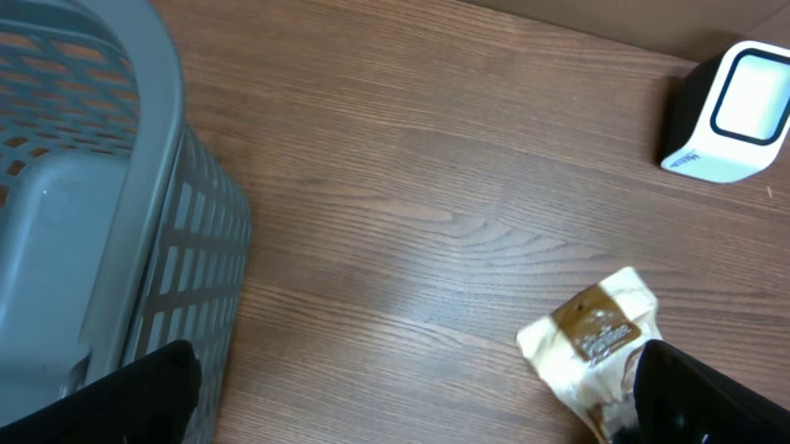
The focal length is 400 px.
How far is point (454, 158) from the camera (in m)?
0.455
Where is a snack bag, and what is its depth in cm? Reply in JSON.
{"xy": [583, 344], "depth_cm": 41.2}
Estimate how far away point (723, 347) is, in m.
0.438
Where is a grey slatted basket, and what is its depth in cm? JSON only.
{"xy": [125, 209], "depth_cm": 15.5}
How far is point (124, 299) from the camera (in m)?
0.151
